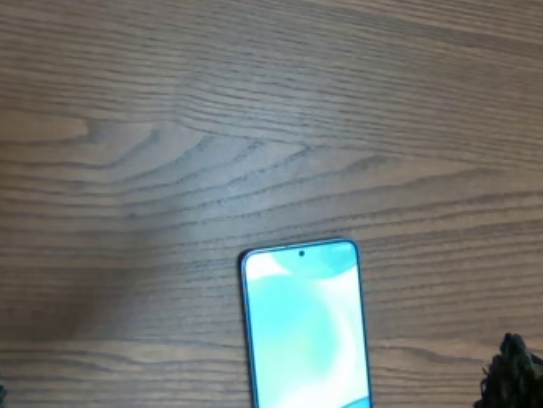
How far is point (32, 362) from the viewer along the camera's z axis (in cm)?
27.6

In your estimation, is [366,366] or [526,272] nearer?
[366,366]

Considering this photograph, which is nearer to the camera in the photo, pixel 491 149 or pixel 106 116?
pixel 106 116

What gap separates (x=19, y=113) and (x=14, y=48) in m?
0.035

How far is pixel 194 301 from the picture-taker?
30.2 cm

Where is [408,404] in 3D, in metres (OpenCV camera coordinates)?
(0.090, 0.132, 0.346)

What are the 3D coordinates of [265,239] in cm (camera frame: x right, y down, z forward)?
(-0.4, 2.1, 31.4)

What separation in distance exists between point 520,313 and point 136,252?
0.891ft

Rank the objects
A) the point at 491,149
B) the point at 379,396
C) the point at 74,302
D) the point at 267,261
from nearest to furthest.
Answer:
1. the point at 74,302
2. the point at 267,261
3. the point at 379,396
4. the point at 491,149

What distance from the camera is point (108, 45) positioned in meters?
0.284

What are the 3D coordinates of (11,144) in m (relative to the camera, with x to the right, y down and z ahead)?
(-0.141, -0.032, 0.270)

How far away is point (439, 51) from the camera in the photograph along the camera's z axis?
34.9cm

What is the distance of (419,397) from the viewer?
0.349 meters

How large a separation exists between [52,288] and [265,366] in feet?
0.427

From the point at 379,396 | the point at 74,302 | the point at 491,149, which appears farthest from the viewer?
the point at 491,149

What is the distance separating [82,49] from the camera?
28.0 cm

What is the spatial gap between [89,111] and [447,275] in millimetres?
253

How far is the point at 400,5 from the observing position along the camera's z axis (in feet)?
1.114

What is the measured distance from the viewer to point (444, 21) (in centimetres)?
35.0

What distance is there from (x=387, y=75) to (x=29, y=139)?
0.223 metres

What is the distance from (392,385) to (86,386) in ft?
0.632

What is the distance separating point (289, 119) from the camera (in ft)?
1.041

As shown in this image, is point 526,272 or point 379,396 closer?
point 379,396
